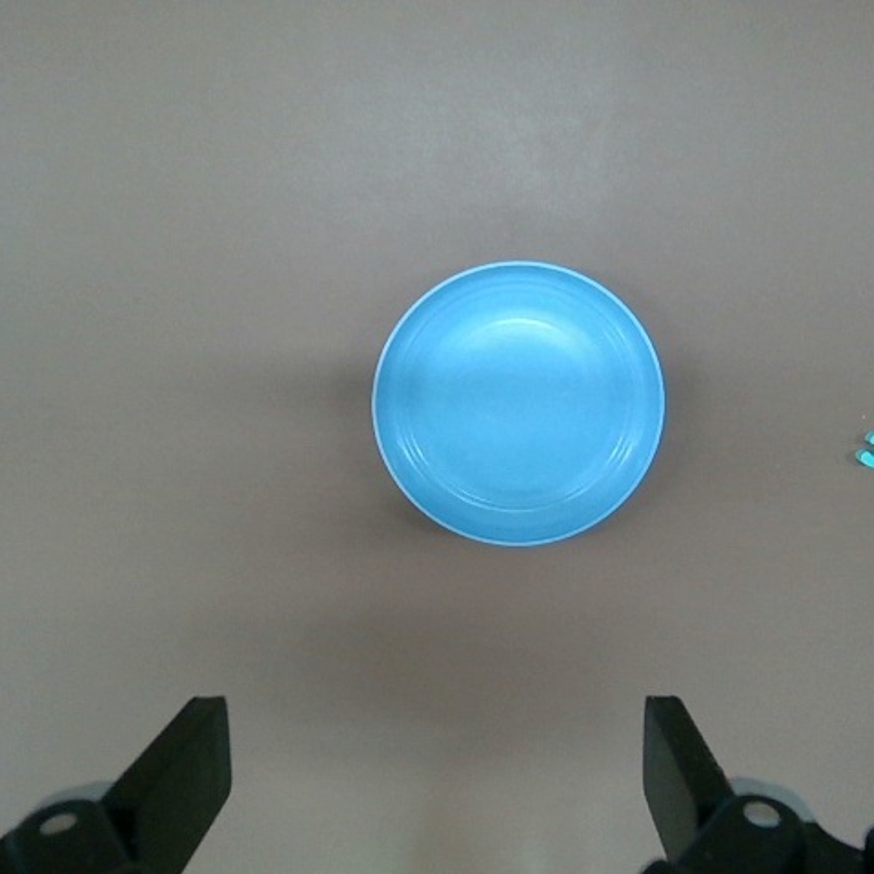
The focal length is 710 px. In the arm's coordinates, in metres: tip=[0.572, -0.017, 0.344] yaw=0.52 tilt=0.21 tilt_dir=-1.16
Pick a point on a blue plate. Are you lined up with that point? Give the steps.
Blue plate: pixel (519, 386)
Going straight down, the gripper lands at: (478, 387)
Error right in the picture ≈ 0.029 m
Error up in the picture ≈ 0.001 m
Picture right, in the arm's axes = (cos(yaw), sin(yaw)) = (cos(0.52), sin(0.52)) = (0.868, 0.497)
Picture up, in the arm's axes = (-sin(yaw), cos(yaw)) = (-0.497, 0.868)
Move = error right × picture right + error up × picture up = 0.029 × (0.868, 0.497) + 0.001 × (-0.497, 0.868) = (0.025, 0.015) m
New position = tip + move = (0.572, -0.017) + (0.025, 0.015) = (0.597, -0.002) m
Length of the move = √(0.025² + 0.015²) = 0.029 m
Lined up (within 0.02 m)? 0.029 ≥ 0.02, so no
